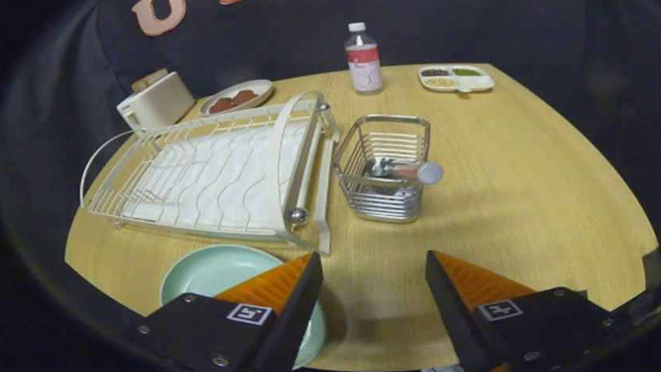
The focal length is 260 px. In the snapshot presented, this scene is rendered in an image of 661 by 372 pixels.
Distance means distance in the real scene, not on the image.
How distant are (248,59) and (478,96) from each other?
0.648m

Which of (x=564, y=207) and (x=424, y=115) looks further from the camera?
(x=424, y=115)

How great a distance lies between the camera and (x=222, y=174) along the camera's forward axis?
401 mm

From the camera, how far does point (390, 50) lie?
2.003 feet

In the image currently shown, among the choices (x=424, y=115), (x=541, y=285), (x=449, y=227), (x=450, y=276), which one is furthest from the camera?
(x=424, y=115)

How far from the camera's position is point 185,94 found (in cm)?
64.0

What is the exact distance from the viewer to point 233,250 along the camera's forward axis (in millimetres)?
250

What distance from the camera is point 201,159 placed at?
44.8 centimetres

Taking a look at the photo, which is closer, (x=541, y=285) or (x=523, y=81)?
(x=541, y=285)

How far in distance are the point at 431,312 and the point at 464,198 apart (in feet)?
0.506

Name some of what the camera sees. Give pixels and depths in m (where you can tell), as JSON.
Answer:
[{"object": "counter", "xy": [530, 191], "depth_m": 0.248}, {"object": "plate", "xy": [210, 274], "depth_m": 0.249}, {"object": "rack", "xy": [214, 171], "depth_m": 0.409}, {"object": "basket", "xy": [384, 185]}]

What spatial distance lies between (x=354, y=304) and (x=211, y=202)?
0.856ft

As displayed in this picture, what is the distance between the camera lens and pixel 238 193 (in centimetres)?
36.3

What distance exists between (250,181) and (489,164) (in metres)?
0.340

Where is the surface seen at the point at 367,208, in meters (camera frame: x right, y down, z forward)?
(0.037, 0.027, 0.262)

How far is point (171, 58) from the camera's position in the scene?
0.661 metres

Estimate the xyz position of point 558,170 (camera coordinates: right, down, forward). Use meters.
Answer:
(0.308, -0.017, 0.250)

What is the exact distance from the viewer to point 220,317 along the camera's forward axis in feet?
0.252
